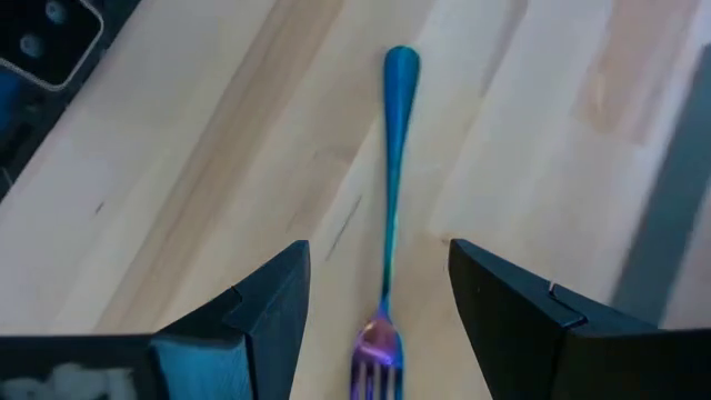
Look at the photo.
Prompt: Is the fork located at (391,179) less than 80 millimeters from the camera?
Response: no

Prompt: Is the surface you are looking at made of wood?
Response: Yes, it looks like light wood with visible grain.

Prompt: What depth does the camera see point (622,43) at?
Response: 197 millimeters

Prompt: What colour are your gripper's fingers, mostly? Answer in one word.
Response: Black

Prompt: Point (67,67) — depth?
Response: 162 millimeters

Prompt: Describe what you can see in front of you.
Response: A shiny, iridescent fork lies on a light wooden surface between my two dark gripper fingers. A dark object with a light-edged panel is partly visible in the upper left corner, and a grey strip runs along the right side.

